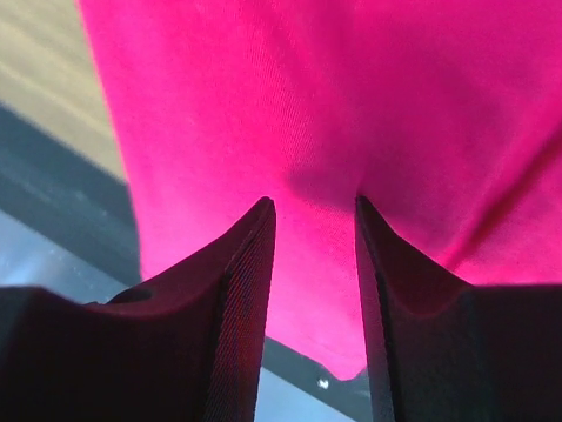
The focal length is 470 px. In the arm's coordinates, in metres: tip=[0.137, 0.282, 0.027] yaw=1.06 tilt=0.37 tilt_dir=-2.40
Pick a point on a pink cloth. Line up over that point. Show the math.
Pink cloth: at (457, 42)
Spot straight below the gripper: (321, 192)
Offset right in the image: about 0.034 m
Offset up in the image: about 0.064 m
Image right, in the arm's axes = (cos(yaw), sin(yaw)) = (cos(1.06), sin(1.06)) = (0.489, 0.872)
Image up, in the arm's axes = (-sin(yaw), cos(yaw)) = (-0.872, 0.489)
Move = offset right * image right + offset up * image up = 0.034 * (0.489, 0.872) + 0.064 * (-0.872, 0.489) = (-0.039, 0.061) m
New position = tip + move = (0.137, 0.282) + (-0.039, 0.061) = (0.098, 0.343) m
Length of the move = sqrt((-0.039)^2 + 0.061^2) = 0.072 m
Lined up already (within 0.02 m)? 0.072 >= 0.02, so no
